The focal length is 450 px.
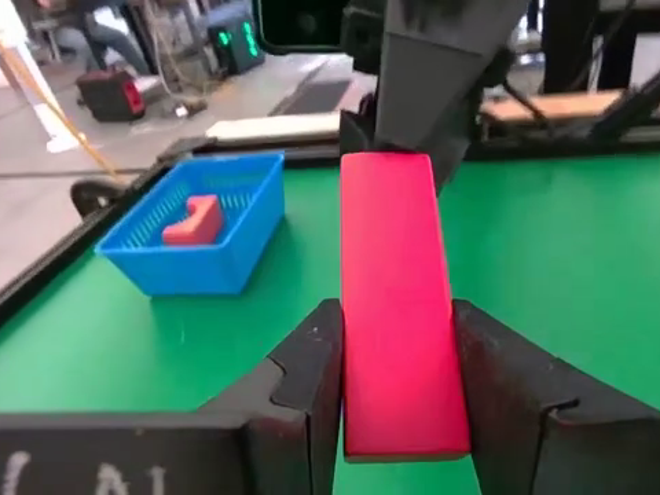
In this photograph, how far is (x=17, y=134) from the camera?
12.955 ft

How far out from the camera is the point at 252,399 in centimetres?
6.2

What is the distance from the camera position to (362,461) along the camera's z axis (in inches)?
3.49

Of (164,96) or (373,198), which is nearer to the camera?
(373,198)

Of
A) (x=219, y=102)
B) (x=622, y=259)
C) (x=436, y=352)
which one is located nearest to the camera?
(x=436, y=352)

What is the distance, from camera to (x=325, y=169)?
495 mm

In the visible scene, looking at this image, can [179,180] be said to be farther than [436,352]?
Yes

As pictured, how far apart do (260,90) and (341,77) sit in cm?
65.2

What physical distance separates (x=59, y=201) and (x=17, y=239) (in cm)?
36.5

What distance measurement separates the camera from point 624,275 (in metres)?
0.283

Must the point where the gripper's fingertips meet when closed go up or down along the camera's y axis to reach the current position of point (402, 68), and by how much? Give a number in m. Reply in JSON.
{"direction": "up", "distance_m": 0.072}

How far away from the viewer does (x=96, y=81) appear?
11.262 ft

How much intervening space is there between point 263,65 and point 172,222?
4.072 metres

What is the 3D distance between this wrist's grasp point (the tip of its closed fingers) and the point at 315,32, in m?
0.150

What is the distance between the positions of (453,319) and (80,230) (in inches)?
18.46

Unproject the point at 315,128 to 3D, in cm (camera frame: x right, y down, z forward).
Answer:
(-1.7, -14.7, 55.5)

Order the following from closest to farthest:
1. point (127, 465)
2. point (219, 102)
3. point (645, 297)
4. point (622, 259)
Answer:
point (127, 465) < point (645, 297) < point (622, 259) < point (219, 102)

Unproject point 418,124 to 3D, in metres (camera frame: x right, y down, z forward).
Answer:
(0.025, -0.035, 0.125)

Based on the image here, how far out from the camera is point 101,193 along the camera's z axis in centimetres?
50.7

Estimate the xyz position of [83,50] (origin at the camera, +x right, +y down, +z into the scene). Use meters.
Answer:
(-2.040, -1.635, 3.789)

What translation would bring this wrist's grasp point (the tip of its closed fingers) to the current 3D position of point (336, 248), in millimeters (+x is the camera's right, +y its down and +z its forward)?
(-10, -19, 267)

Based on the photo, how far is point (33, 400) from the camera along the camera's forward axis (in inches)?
12.15

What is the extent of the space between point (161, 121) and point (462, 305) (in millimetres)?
3643

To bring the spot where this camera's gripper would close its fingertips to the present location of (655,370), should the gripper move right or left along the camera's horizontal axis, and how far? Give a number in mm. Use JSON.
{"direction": "right", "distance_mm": 158}

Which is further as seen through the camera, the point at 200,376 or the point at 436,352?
the point at 200,376

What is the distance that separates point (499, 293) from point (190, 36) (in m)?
4.090

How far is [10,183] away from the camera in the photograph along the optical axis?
3.002m
